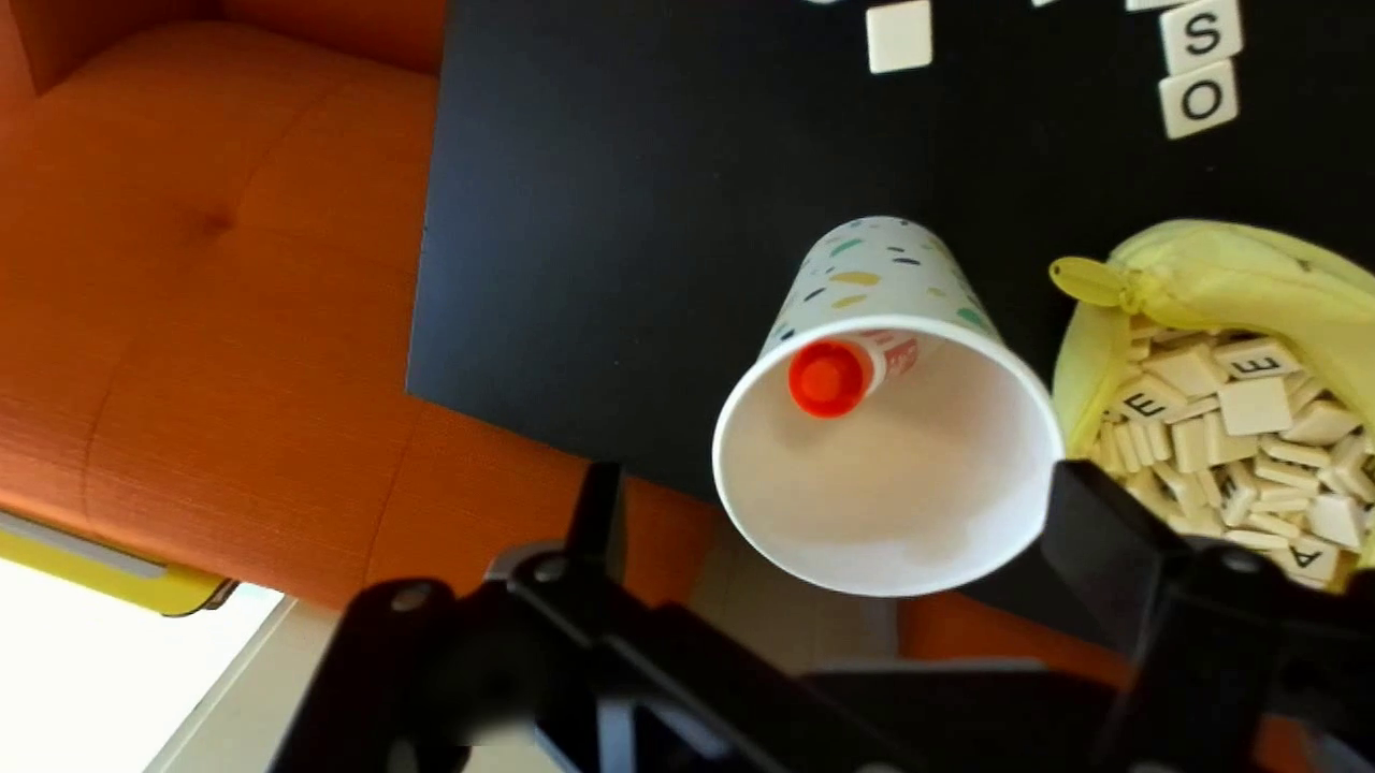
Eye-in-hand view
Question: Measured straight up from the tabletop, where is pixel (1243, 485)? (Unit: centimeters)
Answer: 2.5 cm

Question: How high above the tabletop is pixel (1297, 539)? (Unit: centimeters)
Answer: 2.5 cm

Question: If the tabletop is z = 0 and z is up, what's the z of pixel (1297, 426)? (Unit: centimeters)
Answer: 2.3 cm

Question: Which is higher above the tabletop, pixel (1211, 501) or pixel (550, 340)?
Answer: pixel (1211, 501)

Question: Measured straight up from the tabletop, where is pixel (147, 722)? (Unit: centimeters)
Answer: 3.0 cm

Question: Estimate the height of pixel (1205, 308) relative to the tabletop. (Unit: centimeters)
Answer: 4.8 cm

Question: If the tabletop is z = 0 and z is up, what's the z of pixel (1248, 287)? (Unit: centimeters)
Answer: 4.7 cm

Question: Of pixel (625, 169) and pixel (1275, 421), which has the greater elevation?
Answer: pixel (1275, 421)

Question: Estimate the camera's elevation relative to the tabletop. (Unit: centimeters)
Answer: 27.1 cm

